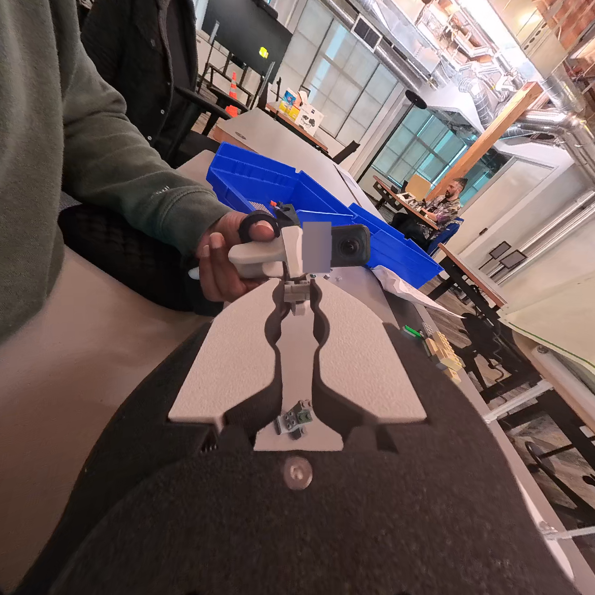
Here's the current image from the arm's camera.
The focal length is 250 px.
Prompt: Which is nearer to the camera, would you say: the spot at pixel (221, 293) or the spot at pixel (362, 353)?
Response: Should be the spot at pixel (362, 353).

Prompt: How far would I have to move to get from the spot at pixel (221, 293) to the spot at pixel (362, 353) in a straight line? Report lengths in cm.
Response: Just about 17.2 centimeters.

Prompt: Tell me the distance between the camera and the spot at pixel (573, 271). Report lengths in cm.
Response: Depth: 377.8 centimeters.

